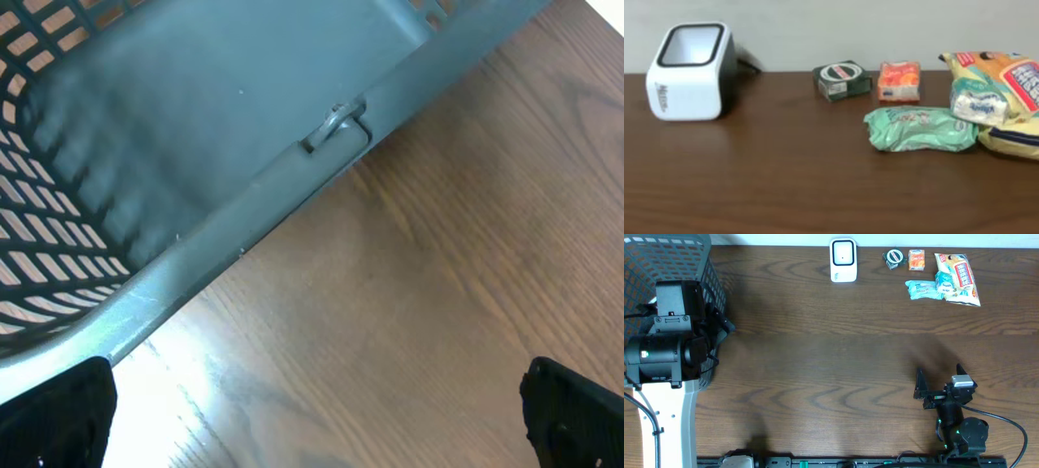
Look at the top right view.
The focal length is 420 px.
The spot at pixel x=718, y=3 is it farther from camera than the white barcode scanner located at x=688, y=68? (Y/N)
Y
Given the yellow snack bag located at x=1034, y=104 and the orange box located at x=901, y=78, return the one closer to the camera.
The yellow snack bag
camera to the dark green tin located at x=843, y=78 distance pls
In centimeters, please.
52.3cm
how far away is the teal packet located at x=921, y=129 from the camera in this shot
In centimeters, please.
40.8cm
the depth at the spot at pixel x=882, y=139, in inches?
16.2in
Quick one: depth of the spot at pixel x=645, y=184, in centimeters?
40.7cm
